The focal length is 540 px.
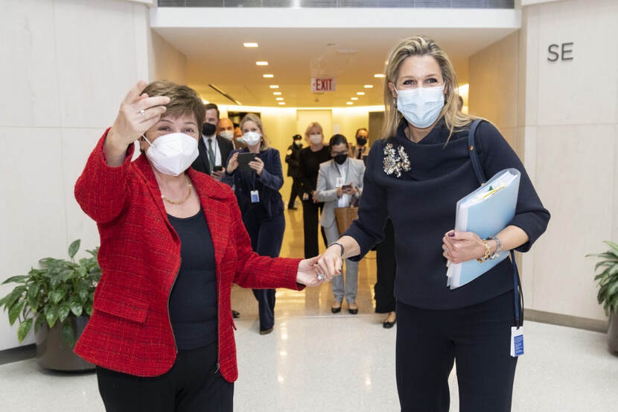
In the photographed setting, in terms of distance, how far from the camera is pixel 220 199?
75.8 inches

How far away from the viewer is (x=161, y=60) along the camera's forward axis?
598 cm

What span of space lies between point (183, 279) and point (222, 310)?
173 mm

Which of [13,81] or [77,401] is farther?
[13,81]

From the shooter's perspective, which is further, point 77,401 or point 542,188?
point 542,188

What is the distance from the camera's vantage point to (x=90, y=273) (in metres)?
4.25

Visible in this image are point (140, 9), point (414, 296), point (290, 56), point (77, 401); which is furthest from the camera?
point (290, 56)

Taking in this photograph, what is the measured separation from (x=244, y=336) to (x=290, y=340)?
46 cm

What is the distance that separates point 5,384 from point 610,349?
4861 millimetres

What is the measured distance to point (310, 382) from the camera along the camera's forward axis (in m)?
3.96

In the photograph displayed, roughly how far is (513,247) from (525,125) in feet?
13.6

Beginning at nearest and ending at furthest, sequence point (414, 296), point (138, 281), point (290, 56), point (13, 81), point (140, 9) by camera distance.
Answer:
point (138, 281) → point (414, 296) → point (13, 81) → point (140, 9) → point (290, 56)

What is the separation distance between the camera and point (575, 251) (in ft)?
17.4

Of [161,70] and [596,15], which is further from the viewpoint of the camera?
[161,70]

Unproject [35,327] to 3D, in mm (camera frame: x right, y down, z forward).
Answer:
(-2105, 934, 4152)

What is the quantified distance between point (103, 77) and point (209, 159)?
1.26 meters

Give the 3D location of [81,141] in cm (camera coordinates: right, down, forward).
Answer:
(-208, -58, 493)

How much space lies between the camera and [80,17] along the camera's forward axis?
485 centimetres

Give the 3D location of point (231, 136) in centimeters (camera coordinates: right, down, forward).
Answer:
(-84, -75, 585)

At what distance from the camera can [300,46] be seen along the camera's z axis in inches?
266

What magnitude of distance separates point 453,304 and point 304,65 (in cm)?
706

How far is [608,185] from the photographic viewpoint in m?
5.08

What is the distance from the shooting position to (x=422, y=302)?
6.25ft
